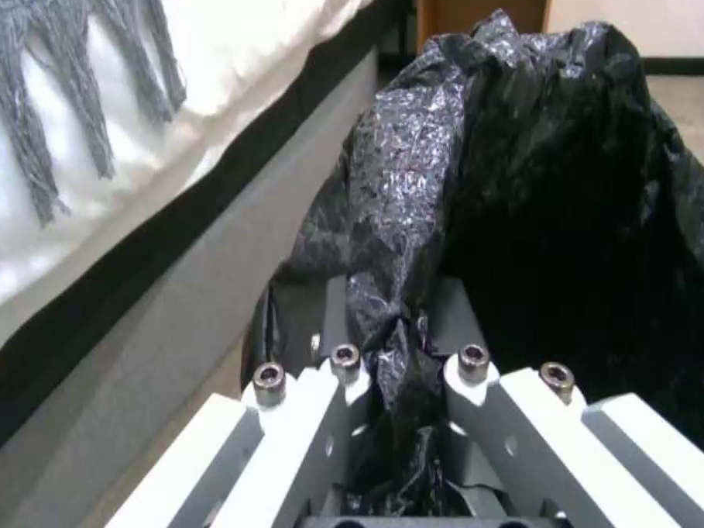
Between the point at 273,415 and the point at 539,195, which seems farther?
the point at 539,195

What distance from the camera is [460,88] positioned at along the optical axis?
136 mm

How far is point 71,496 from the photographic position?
438 mm

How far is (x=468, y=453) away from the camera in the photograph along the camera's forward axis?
0.302 ft

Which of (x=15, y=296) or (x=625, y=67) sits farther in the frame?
(x=15, y=296)

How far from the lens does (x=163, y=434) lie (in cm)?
54.1

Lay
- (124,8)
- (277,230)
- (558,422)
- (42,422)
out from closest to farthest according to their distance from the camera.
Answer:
(558,422) → (124,8) → (42,422) → (277,230)

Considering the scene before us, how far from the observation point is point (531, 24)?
3.984 ft

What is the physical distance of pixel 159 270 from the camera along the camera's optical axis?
46.3cm

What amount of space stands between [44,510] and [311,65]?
64.1 cm

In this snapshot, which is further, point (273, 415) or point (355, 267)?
point (355, 267)

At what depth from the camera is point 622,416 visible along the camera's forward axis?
0.247 ft

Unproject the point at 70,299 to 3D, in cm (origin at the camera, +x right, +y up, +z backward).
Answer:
(-26.3, -2.5, -35.4)

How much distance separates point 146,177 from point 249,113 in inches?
7.98

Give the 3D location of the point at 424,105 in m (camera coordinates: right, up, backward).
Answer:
(0.026, 0.042, -0.135)

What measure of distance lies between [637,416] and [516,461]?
0.025 m

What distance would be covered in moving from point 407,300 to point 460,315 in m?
0.019

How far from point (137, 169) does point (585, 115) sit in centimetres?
34.7

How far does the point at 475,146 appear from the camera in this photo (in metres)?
0.148

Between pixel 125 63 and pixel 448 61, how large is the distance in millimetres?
301

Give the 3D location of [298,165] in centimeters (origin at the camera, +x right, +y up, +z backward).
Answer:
(-10.2, 14.0, -72.7)

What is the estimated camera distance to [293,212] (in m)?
0.732

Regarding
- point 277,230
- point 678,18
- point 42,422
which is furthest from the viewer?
point 678,18
